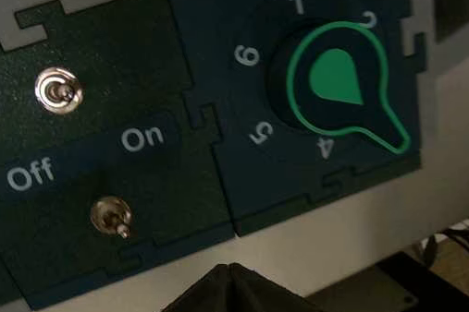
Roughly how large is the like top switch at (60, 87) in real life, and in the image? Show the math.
Real size: about 1.6 cm
Opposite edges: (43, 105), (73, 75)
Apparent size = sqrt((73 - 43)^2 + (105 - 75)^2) = 42 px
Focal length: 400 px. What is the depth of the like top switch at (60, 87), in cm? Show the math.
Depth = focal length * real size / apparent size = 400 * 1.6 / 42 = 15.2 cm
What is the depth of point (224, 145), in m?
0.17
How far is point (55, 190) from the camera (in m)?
0.16
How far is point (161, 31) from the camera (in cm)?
15.0
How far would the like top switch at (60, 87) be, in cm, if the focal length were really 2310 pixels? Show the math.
Depth = focal length * real size / apparent size = 2310 * 1.6 / 42 = 88.0 cm
